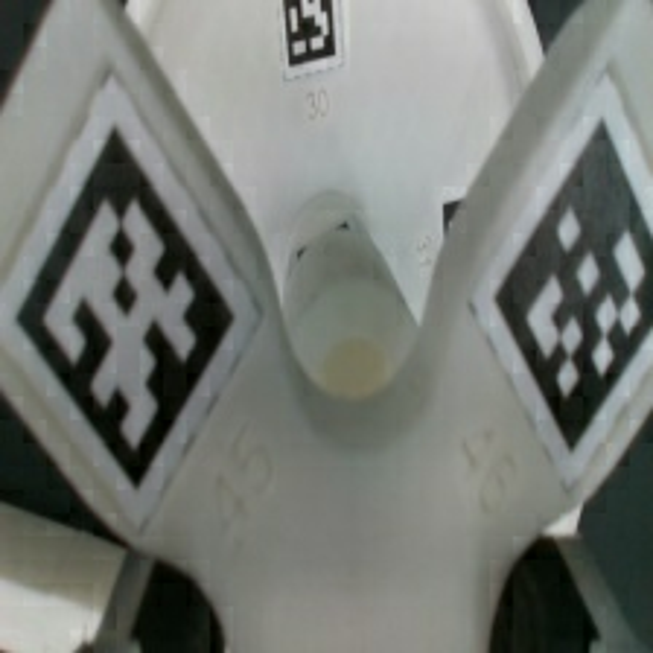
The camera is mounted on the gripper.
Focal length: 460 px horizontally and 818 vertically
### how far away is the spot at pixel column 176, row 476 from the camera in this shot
6.5 centimeters.

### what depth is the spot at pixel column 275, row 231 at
20.6 centimeters.

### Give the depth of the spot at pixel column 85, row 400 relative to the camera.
6.1 centimeters.

